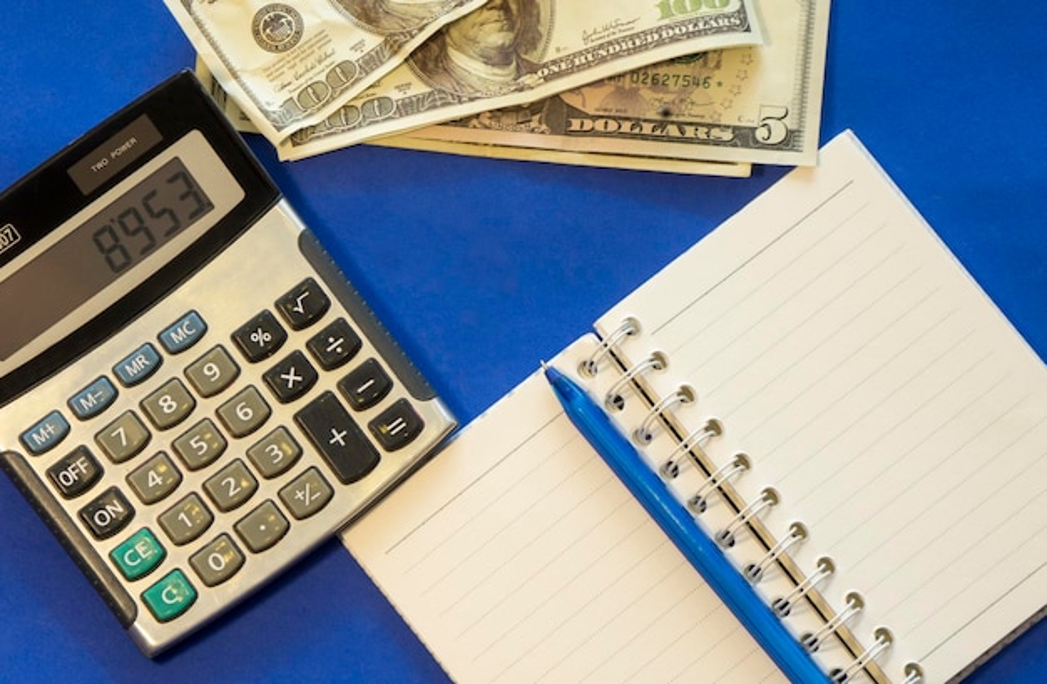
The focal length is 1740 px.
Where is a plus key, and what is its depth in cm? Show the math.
Location: (338, 438)
Endpoints: (310, 402), (365, 474)
Size in pixels = √((365 - 310)² + (474 - 402)²) = 91 px
Physical size ≈ 2.6 cm
Distance = focal length · physical size / size in pixels = 1740 · 2.6 / 91 = 49.7 cm
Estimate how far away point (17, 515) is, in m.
0.520
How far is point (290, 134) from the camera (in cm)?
52.3
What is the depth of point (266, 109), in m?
0.523
